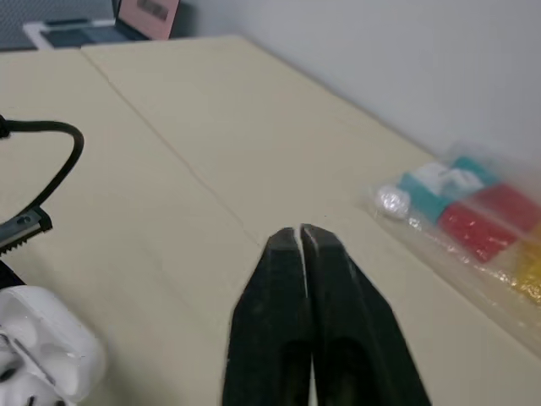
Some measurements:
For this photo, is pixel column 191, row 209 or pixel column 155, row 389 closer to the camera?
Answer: Pixel column 155, row 389.
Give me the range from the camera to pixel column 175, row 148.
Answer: ~17.8 in.
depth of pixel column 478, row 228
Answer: ~16.4 in.
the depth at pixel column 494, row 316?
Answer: ~13.4 in.
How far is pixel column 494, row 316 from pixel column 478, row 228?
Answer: ~4.7 in.
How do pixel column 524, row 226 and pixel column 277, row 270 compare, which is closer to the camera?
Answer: Pixel column 277, row 270.
